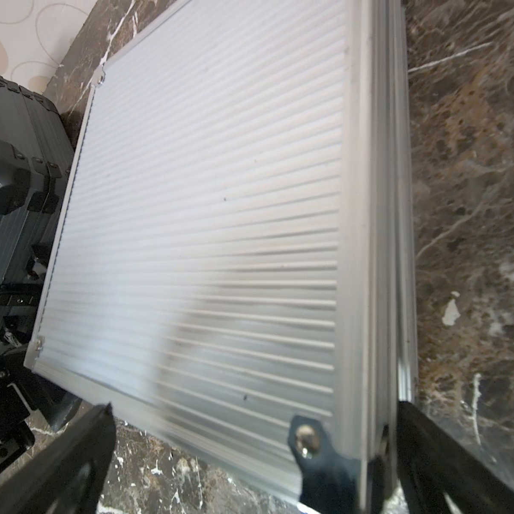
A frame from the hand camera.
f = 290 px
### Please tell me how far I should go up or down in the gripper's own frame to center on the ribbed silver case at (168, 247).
up: 3.1cm

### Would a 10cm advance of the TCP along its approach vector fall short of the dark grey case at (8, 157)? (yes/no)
yes

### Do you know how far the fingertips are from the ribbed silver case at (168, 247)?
7.8cm

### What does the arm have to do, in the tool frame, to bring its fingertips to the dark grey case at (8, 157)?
left: 23.4cm, then up: 4.3cm, then forward: 22.0cm

